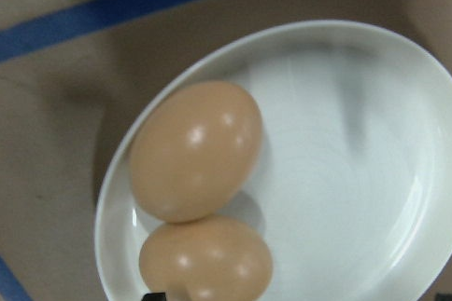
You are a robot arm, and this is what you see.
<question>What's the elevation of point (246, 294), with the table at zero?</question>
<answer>4.3 centimeters</answer>
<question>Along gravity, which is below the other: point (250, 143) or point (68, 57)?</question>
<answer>point (68, 57)</answer>
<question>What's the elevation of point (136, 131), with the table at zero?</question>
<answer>1.6 centimeters</answer>
